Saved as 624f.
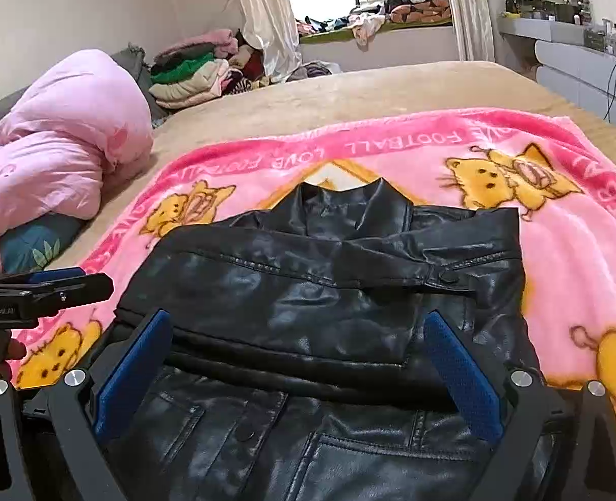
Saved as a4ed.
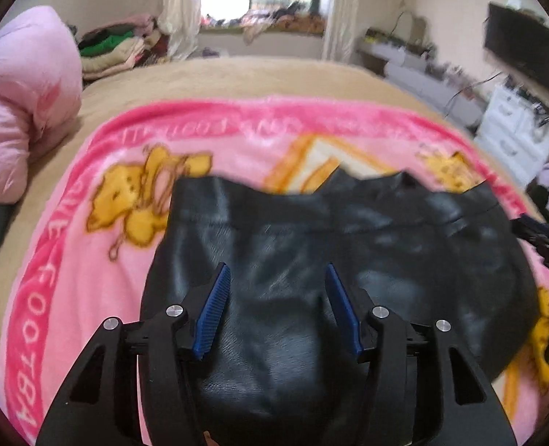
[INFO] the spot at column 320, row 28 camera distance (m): 1.82
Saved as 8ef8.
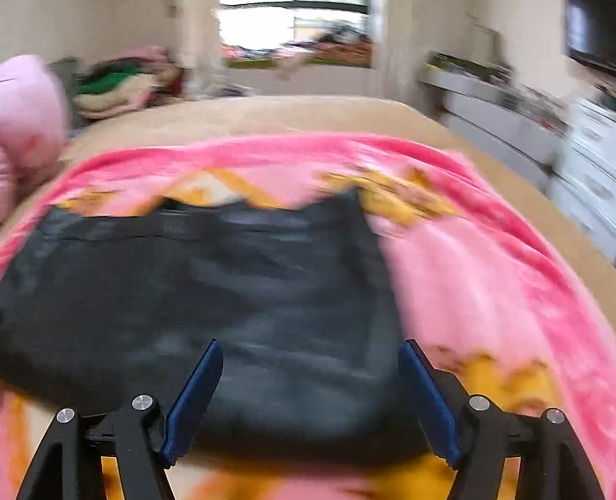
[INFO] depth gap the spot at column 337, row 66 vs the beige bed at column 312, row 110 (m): 1.31
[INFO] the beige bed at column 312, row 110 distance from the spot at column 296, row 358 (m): 1.06
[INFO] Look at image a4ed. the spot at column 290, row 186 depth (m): 0.29
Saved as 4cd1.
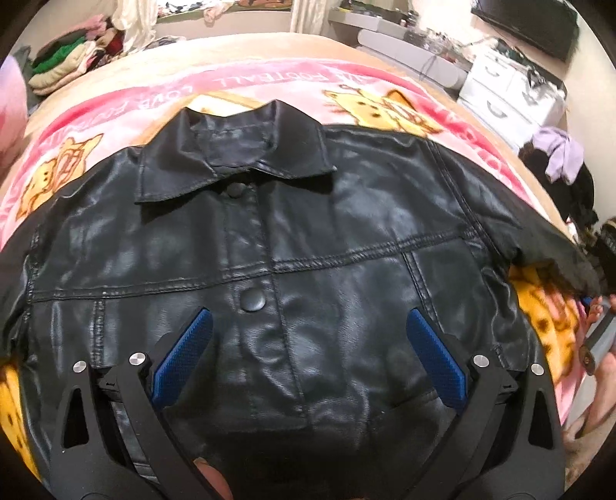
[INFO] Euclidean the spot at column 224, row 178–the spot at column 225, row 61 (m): 0.58
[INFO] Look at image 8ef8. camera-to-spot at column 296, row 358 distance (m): 0.18
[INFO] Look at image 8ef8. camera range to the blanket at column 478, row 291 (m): 0.25
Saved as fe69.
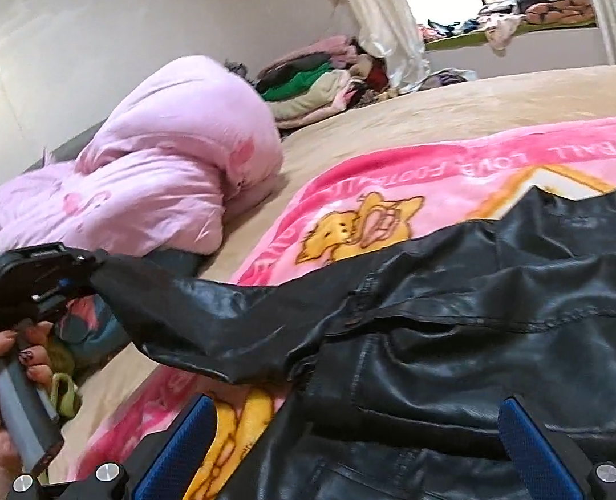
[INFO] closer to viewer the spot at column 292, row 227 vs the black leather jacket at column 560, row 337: black leather jacket at column 560, row 337
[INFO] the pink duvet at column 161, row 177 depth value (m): 0.66
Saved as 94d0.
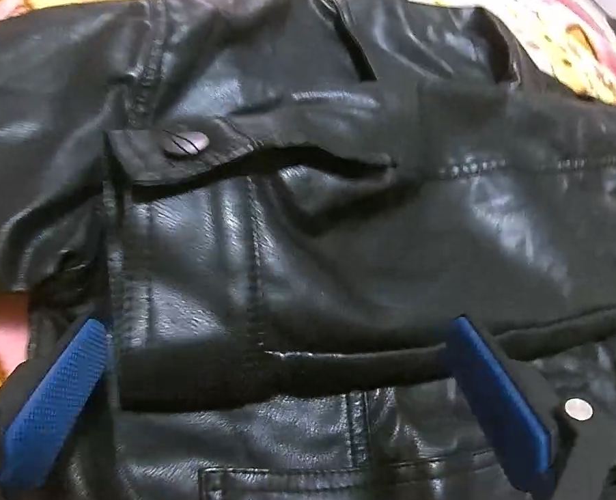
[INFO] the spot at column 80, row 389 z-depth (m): 0.09
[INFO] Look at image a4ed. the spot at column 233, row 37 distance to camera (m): 1.82
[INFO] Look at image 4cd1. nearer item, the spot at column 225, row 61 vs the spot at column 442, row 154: spot at column 442, row 154
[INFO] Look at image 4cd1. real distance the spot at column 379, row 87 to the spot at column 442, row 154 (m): 0.31
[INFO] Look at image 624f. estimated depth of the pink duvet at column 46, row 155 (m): 0.54
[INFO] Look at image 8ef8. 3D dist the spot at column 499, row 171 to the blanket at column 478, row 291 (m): 0.51
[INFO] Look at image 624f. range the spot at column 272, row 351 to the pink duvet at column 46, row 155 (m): 0.75
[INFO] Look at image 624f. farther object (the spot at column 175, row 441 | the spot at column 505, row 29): spot at column 505, row 29
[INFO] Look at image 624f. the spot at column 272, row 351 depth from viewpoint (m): 0.24
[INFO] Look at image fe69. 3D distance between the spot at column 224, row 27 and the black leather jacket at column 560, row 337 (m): 2.86
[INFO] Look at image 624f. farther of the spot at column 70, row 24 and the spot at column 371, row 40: spot at column 371, row 40
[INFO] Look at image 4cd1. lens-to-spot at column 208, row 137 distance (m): 0.22
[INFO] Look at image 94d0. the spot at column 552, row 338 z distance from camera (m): 0.18
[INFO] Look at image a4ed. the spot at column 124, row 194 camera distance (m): 0.25
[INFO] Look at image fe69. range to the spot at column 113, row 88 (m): 1.60
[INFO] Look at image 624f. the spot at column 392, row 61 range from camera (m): 2.33
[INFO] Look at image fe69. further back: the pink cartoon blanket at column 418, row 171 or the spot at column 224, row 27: spot at column 224, row 27
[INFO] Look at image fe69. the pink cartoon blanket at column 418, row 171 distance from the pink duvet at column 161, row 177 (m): 0.50
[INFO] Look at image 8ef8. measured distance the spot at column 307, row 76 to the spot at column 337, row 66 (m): 0.31
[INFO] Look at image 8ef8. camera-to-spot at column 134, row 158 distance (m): 0.62
